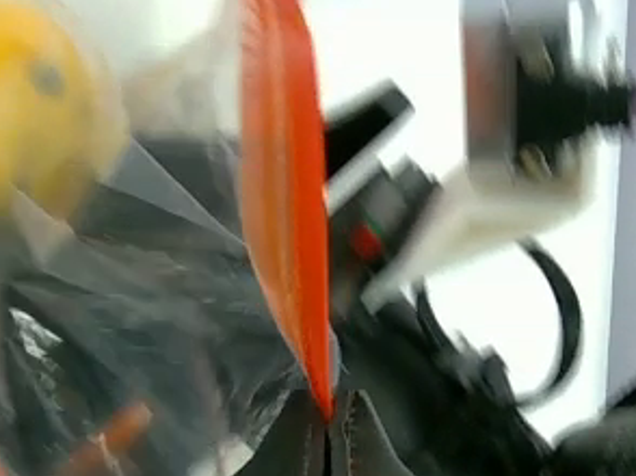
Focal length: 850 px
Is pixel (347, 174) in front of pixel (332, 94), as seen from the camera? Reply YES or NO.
YES
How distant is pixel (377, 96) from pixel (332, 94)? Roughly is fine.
Around 22cm.
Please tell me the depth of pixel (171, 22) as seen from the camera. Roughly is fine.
About 37cm from the camera.
